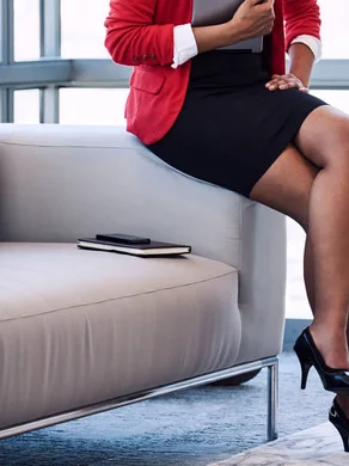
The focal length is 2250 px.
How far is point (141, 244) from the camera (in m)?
4.851
